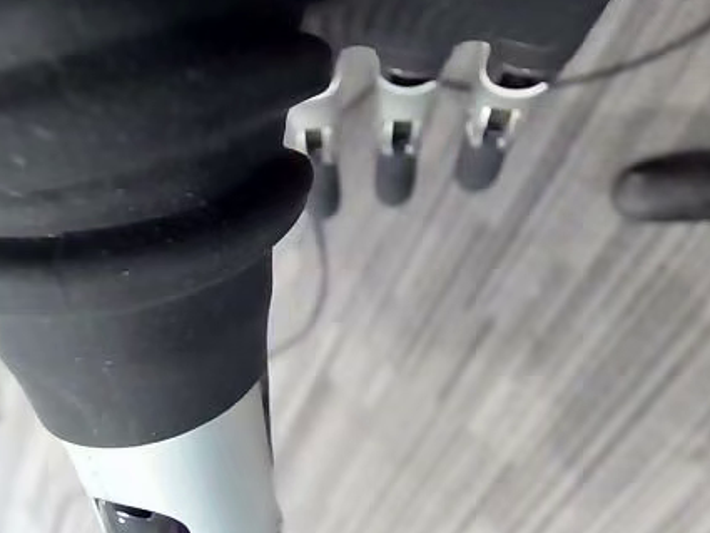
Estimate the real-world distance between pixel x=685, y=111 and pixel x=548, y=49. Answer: 0.519 m
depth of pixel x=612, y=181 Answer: 0.545 m
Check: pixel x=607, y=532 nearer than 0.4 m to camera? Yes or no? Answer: no
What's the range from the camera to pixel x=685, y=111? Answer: 0.503 m
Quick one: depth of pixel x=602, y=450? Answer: 0.573 m
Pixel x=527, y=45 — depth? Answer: 0.088 m
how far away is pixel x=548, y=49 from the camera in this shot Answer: 0.089 m
